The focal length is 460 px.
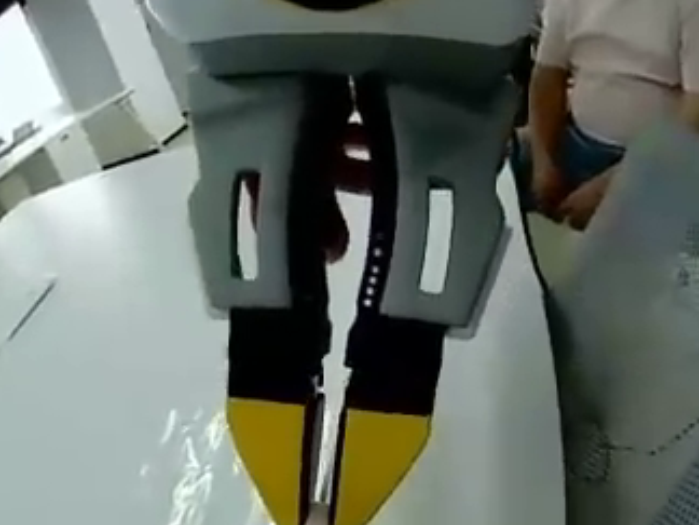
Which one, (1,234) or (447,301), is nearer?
(447,301)

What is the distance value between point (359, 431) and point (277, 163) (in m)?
0.08

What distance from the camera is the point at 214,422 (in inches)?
11.53

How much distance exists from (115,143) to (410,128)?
455.9 centimetres

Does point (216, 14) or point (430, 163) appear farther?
point (430, 163)

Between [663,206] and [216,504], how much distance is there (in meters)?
0.32

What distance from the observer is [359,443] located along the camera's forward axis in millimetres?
124

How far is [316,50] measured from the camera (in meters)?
0.10

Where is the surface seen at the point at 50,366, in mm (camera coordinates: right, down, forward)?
(-309, 94, 394)

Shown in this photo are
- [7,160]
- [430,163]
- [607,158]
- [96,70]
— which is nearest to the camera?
[430,163]

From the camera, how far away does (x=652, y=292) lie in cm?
22.4

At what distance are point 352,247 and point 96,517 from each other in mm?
323

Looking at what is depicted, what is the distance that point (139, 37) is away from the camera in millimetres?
4167

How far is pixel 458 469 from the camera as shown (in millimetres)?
231

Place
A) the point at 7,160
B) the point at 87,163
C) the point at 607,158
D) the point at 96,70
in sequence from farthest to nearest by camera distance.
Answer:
the point at 96,70 → the point at 87,163 → the point at 7,160 → the point at 607,158

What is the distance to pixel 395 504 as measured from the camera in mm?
220

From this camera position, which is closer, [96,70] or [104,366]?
[104,366]

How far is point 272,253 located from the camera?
0.12 m

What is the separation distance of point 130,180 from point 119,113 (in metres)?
3.69

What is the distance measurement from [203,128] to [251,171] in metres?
0.02

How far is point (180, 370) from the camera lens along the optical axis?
0.35 metres

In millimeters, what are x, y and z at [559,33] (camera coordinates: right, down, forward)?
(468, -533, 855)

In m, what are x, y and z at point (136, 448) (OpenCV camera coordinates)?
(-0.153, 0.129, 0.285)
